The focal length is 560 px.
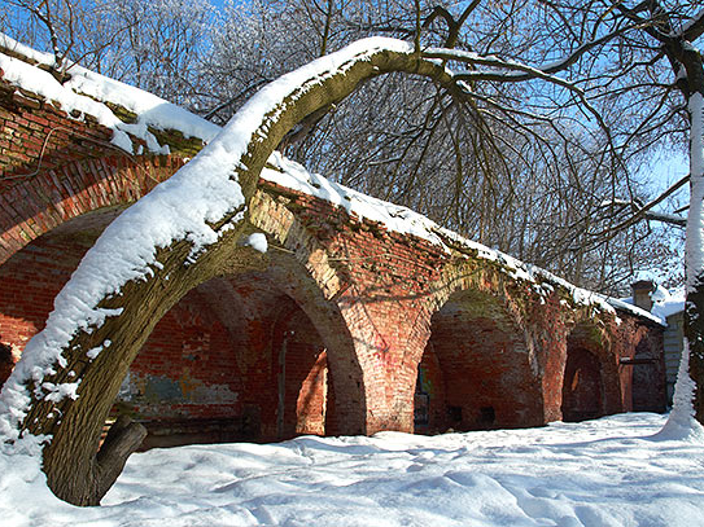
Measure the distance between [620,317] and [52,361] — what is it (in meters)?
14.1

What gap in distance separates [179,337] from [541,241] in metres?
5.24

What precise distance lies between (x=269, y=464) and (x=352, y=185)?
5.62 m

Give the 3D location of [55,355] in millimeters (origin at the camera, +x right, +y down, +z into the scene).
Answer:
(-1266, 392, 2375)

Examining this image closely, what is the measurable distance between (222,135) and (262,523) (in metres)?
2.05

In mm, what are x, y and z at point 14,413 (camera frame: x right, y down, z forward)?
(-1387, 619, 2289)

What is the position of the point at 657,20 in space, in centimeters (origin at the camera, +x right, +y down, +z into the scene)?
(320, -255, 593)

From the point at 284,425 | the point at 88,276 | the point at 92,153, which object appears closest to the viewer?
the point at 88,276

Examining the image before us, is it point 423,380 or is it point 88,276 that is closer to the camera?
point 88,276

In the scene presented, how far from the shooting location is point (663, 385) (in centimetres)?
1556

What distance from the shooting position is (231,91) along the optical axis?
11.0m

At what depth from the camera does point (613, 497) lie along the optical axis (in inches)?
110

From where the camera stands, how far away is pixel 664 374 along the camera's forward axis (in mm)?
15747

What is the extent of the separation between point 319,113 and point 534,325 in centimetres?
596

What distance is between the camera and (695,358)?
589 cm

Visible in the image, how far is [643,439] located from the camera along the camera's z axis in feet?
18.8

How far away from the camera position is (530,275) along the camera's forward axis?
9.99 metres

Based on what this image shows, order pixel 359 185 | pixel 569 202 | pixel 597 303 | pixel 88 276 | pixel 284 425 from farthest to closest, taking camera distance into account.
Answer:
pixel 597 303
pixel 359 185
pixel 284 425
pixel 569 202
pixel 88 276

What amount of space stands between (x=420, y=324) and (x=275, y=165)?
3.00 metres

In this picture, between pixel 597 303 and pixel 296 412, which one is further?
pixel 597 303

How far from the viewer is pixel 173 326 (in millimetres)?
7662

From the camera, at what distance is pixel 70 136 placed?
4.28 m
